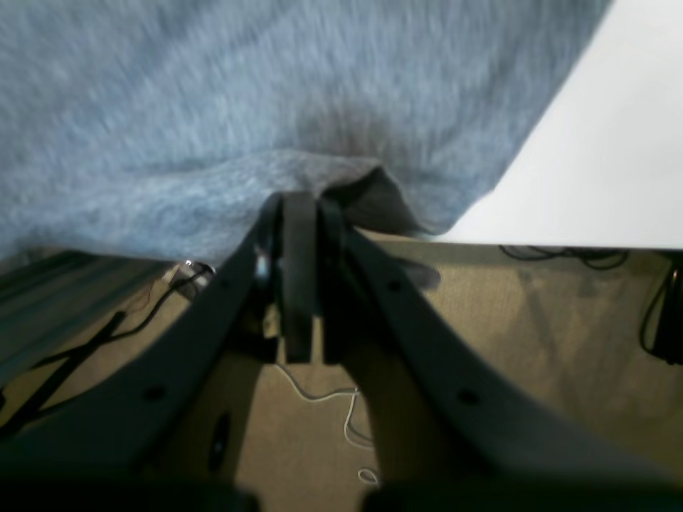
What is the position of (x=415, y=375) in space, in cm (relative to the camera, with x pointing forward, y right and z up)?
(6.2, 1.1, -1.9)

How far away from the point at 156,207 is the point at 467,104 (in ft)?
0.350

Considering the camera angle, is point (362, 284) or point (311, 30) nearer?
point (362, 284)

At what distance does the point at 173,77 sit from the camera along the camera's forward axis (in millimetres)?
124

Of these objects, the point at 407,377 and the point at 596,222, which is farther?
the point at 596,222

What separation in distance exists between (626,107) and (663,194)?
0.038 meters

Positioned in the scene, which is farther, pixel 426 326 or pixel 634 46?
pixel 634 46

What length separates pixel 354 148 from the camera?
5.15 inches

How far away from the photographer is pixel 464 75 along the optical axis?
124 millimetres

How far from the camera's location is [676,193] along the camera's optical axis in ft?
0.522

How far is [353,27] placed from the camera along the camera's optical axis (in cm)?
12.1

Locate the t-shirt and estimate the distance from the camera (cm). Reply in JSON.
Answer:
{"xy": [137, 106], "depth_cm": 12.7}

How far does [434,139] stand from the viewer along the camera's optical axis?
0.428ft

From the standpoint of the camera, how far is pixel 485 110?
12.9 centimetres

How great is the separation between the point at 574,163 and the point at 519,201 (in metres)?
0.023

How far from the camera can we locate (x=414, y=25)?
12.1cm

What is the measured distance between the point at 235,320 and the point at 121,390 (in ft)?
0.075

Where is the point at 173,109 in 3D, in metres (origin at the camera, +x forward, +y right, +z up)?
(0.127, -0.057, 0.049)

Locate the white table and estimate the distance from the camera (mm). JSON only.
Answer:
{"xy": [635, 142], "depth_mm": 152}
